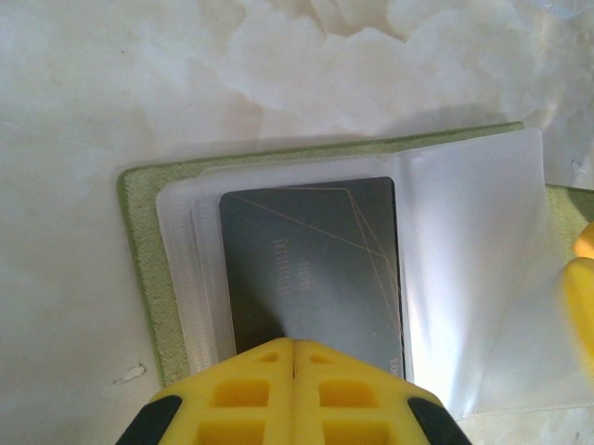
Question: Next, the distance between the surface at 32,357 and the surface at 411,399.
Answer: About 78 mm.

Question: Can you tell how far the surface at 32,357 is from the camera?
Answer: Approximately 78 mm.

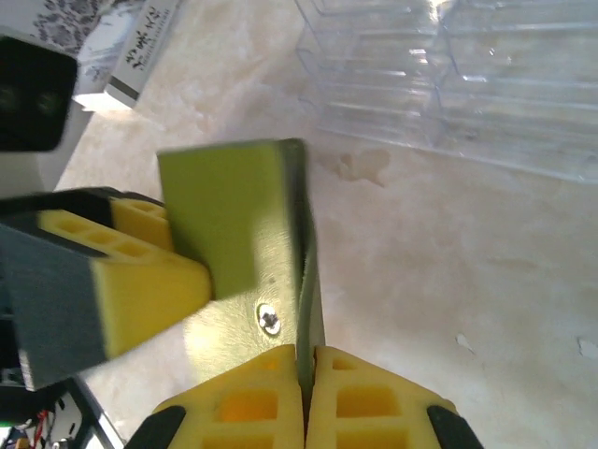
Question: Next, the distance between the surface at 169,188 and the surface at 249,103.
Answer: About 236 mm.

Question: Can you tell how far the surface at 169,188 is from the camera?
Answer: Approximately 141 mm.

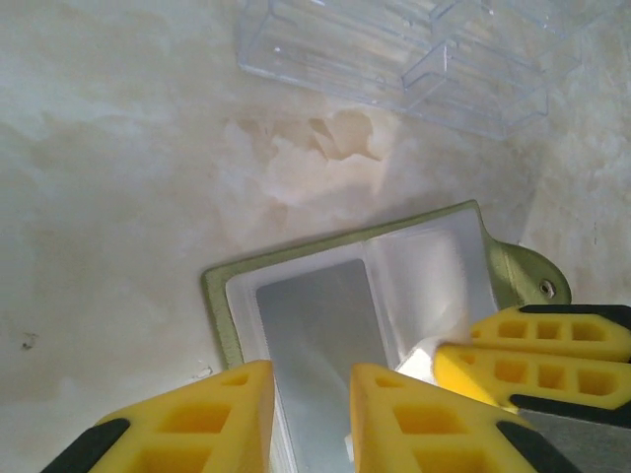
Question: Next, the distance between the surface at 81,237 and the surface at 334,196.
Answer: About 108 mm.

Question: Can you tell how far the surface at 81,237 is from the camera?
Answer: Approximately 129 mm.

